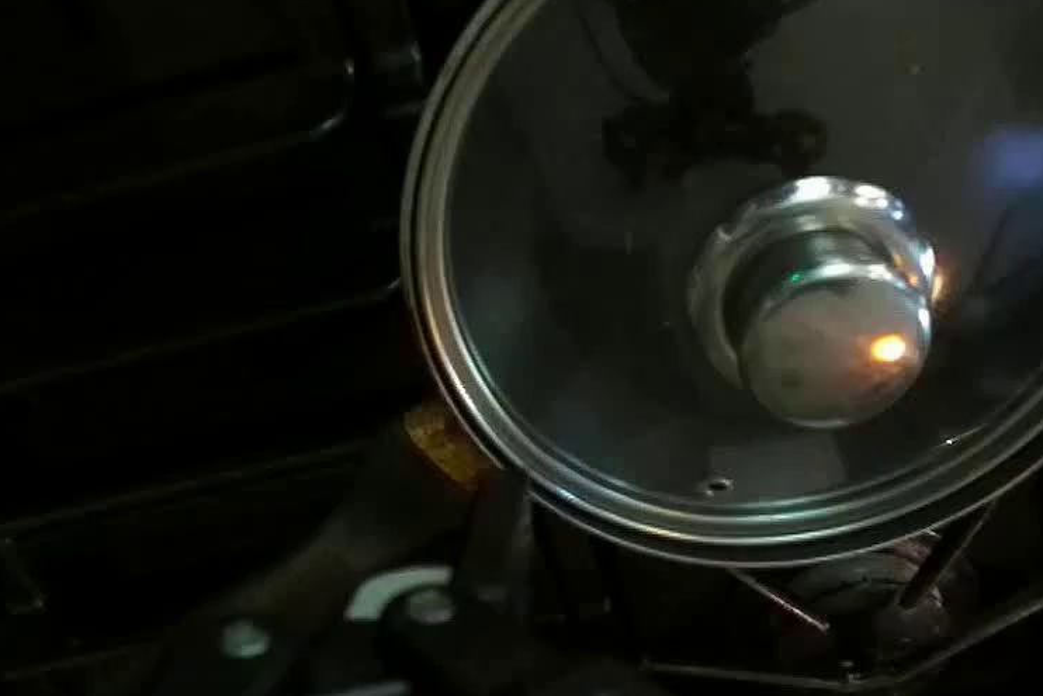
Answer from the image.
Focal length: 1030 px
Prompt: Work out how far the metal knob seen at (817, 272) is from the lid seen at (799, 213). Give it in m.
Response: 0.020 metres or so.

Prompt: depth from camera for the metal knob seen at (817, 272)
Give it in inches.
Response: Depth: 9.0 inches.

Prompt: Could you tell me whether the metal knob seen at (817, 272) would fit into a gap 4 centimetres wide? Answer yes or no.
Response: No.

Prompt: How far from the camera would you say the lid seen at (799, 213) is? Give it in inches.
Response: Roughly 9.5 inches from the viewpoint.

